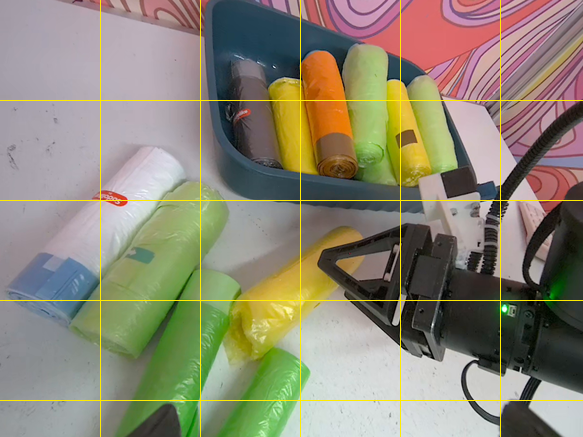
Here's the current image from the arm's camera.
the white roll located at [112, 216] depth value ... 26.9 centimeters
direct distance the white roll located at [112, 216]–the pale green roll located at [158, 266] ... 5.3 centimeters
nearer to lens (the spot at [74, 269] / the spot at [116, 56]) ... The spot at [74, 269]
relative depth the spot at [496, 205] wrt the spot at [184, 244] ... -4.5 centimeters
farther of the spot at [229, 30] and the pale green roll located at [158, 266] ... The spot at [229, 30]
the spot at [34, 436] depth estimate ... 22.4 centimeters
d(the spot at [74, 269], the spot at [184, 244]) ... 7.0 centimeters
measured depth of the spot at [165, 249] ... 26.0 centimeters
